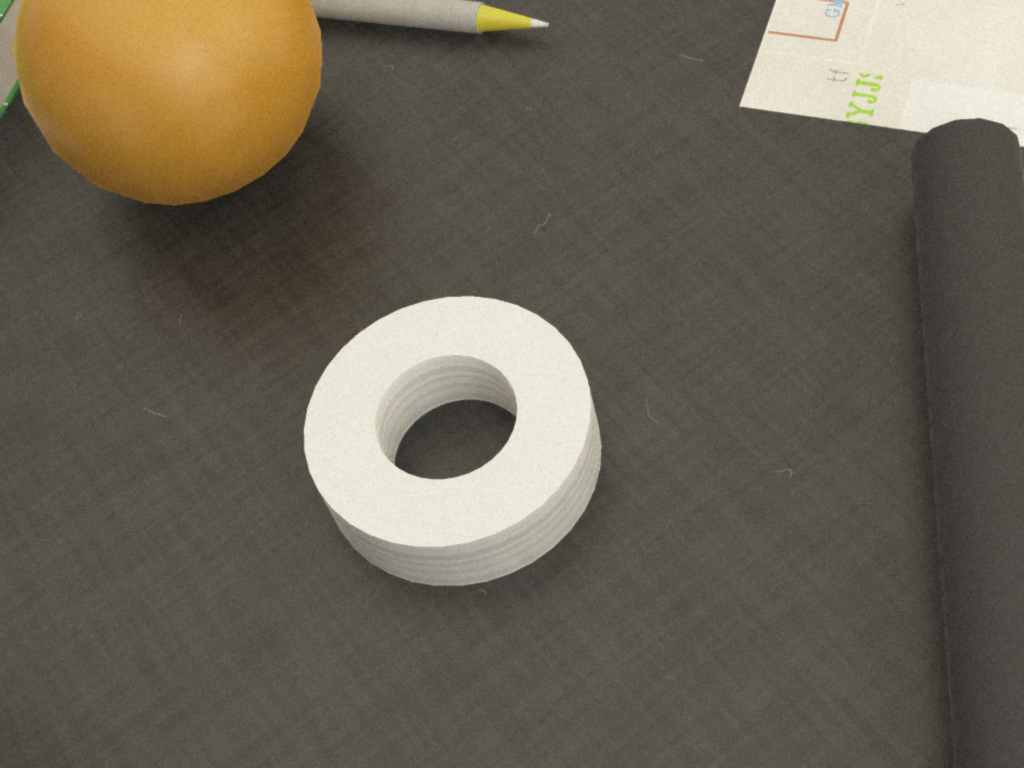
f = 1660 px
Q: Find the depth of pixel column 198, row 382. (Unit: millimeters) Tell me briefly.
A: About 404 mm from the camera.
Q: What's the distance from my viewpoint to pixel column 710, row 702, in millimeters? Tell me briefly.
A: It's roughly 339 mm from the lens.
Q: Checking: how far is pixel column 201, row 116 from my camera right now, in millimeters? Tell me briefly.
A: Estimated at 388 mm.
